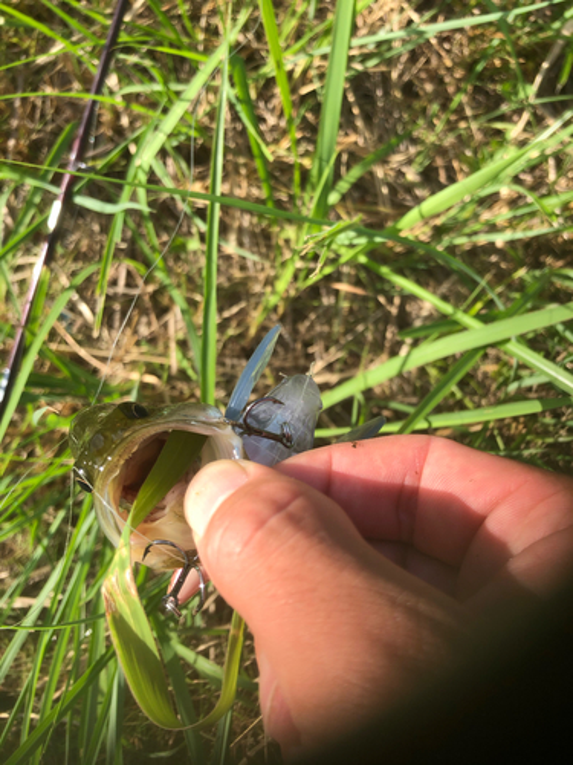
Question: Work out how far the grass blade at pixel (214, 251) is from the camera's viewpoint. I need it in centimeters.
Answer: Somewhere near 19.7 centimeters.

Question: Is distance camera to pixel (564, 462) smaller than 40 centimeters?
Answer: Yes.

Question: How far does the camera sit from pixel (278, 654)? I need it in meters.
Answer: It's roughly 0.144 meters from the lens.

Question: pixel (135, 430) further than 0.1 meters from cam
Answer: Yes.

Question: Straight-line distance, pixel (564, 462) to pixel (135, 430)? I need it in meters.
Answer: 0.166 meters or so.

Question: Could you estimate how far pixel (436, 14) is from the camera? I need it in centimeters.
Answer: Somewhere near 26.1 centimeters.

